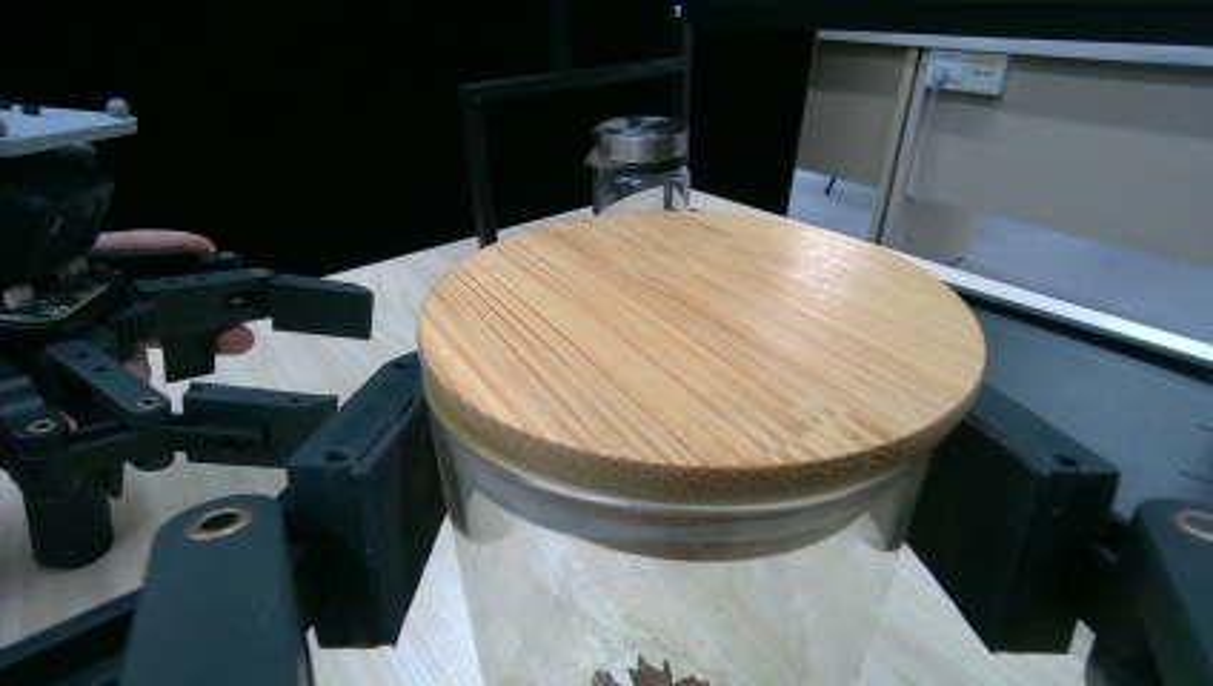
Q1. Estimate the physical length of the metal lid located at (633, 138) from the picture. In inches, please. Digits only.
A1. 2.0

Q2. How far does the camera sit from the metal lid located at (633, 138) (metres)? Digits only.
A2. 0.343

